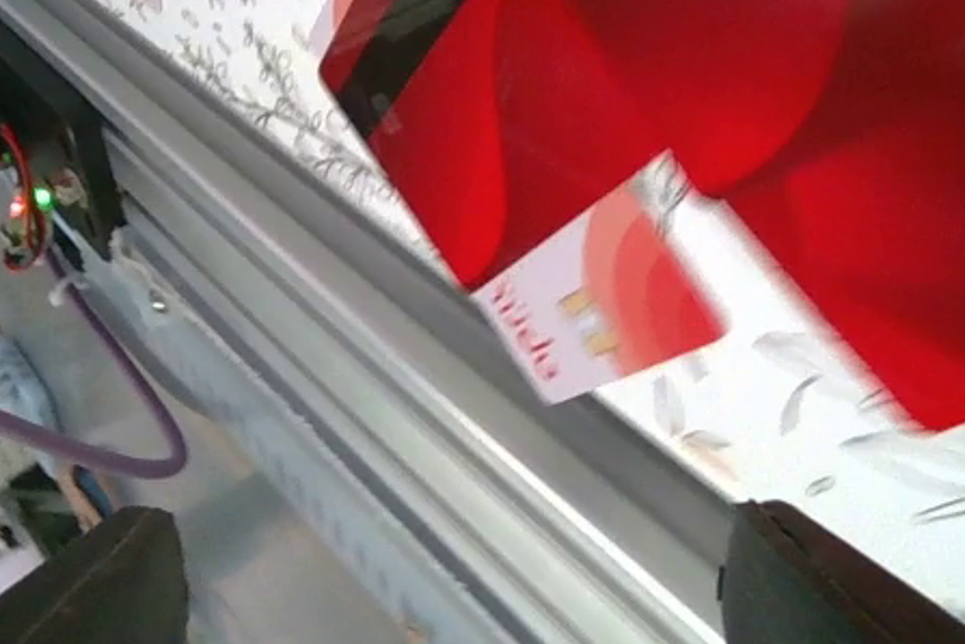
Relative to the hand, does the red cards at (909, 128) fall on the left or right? Confirmed: right.
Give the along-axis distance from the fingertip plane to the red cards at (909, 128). Around 2.0 cm forward.
